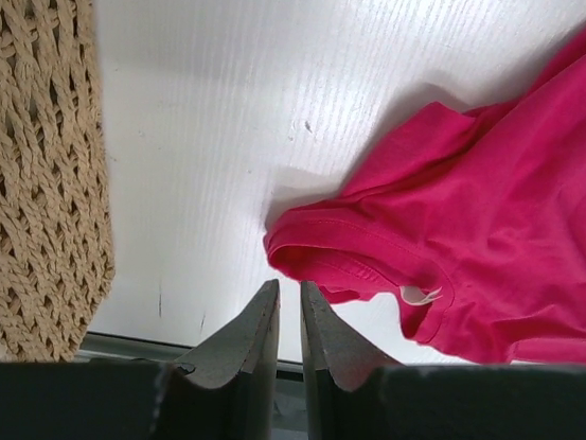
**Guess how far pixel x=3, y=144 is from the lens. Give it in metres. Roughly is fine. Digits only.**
0.16

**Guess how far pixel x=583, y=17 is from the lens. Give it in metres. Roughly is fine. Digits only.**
0.21

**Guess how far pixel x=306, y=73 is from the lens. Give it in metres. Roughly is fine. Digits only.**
0.23

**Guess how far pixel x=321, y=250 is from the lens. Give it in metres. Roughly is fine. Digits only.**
0.27

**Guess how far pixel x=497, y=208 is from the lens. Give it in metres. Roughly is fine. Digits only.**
0.28

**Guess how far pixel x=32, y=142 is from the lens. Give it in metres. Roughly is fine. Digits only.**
0.18

